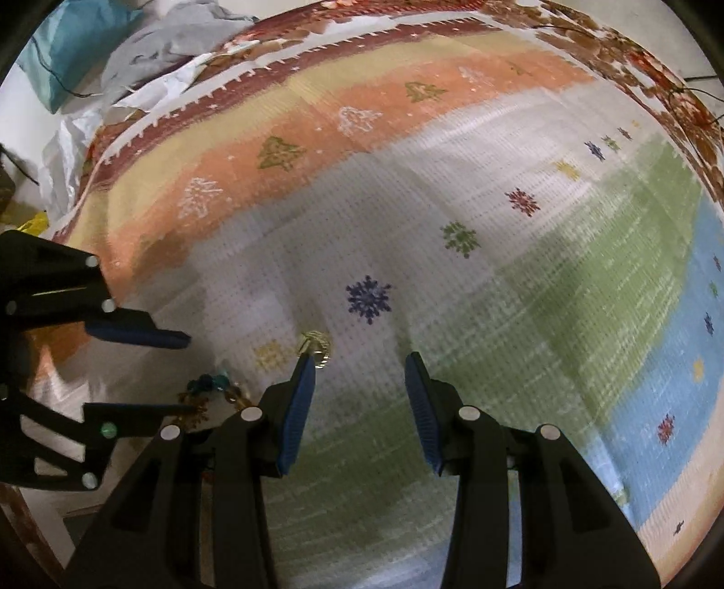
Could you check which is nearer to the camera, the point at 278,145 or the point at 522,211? The point at 522,211
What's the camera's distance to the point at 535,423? Approximately 10.7 cm
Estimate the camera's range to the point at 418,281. Approximately 13.9 cm
